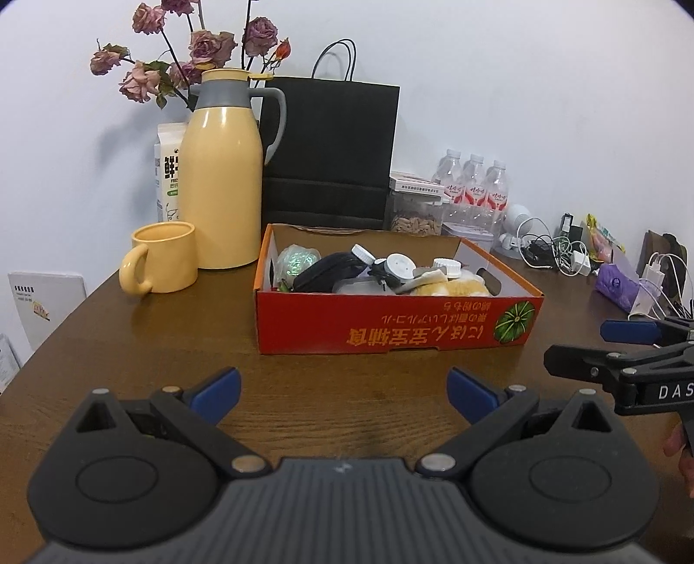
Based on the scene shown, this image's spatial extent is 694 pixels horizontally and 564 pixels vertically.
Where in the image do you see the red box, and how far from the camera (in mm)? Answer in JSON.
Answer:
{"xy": [397, 319], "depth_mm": 311}

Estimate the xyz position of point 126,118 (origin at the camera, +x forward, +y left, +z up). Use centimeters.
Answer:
(55.3, 51.5, 40.3)

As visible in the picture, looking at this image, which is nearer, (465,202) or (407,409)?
(407,409)

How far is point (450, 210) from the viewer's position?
69.0 cm

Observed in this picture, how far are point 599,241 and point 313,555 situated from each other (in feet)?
3.416

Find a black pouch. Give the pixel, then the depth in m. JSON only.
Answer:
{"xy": [323, 270], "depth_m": 0.349}

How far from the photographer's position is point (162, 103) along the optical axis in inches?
16.86

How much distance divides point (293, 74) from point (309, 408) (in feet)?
2.098

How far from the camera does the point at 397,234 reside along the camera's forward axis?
1.702 ft

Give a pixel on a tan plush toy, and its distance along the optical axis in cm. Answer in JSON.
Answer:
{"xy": [451, 286], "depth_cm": 37.0}

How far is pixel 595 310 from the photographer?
1.631 ft

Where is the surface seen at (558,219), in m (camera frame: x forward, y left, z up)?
(0.772, -0.619, 0.202)

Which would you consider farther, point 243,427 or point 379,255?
point 379,255

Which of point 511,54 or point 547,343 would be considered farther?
point 511,54

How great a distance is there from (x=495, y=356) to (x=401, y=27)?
2.246ft

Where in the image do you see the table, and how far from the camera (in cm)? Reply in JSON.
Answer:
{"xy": [129, 347], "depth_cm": 28.4}

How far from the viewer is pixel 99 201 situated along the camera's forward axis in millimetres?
631

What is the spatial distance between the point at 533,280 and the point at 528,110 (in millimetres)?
443

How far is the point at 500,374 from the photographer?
314 millimetres

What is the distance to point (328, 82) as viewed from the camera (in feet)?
1.662

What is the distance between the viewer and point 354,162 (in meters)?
0.572
